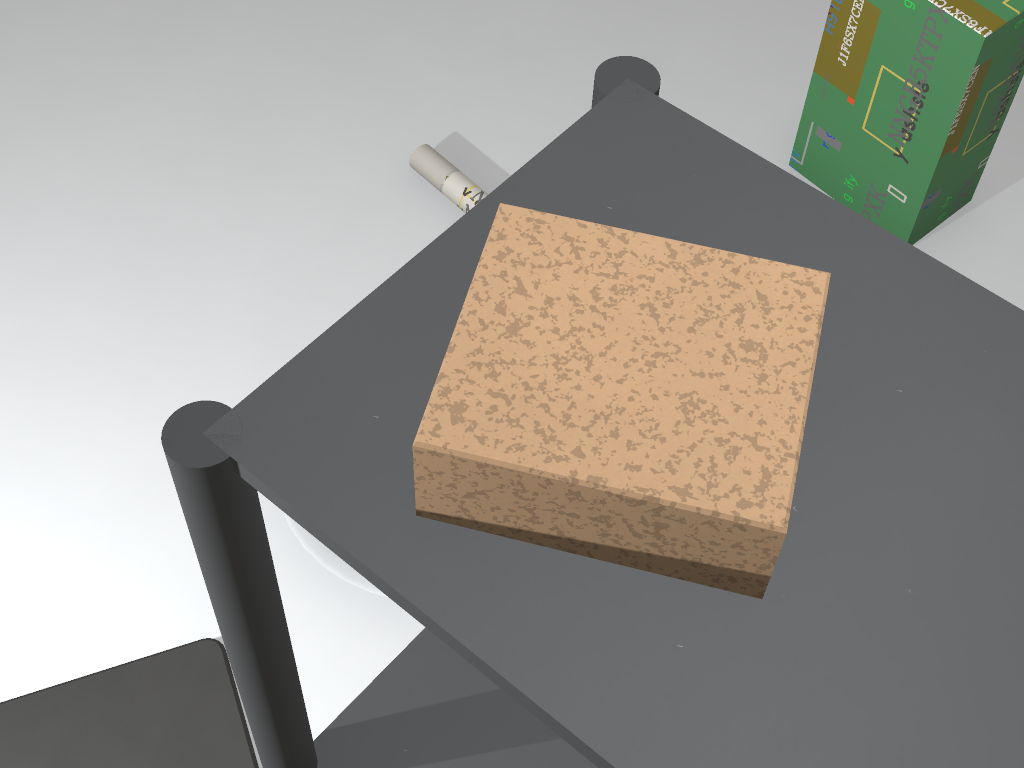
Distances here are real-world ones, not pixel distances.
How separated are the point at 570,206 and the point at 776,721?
5.56 inches

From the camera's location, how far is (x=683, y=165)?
0.37 m

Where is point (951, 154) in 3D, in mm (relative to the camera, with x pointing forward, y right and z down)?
(840, 257, -134)

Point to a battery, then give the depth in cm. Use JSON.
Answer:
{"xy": [446, 178], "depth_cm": 90.1}

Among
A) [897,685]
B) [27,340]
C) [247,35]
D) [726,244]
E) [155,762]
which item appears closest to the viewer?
[897,685]

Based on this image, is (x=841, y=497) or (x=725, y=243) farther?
(x=725, y=243)

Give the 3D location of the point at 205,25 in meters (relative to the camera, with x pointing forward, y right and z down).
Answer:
(1.003, -0.214, -0.251)

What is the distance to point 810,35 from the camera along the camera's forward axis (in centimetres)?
101.4

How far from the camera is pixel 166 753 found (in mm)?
684

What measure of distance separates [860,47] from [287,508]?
61.8cm

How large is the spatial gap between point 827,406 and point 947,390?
0.095 ft

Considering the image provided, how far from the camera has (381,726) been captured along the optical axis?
491 mm

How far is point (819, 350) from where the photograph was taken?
337 millimetres

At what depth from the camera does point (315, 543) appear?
743mm

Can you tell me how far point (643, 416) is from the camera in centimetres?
29.0

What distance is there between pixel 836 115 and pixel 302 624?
44.3cm

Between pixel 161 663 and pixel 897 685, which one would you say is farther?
pixel 161 663

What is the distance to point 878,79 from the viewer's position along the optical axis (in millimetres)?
834
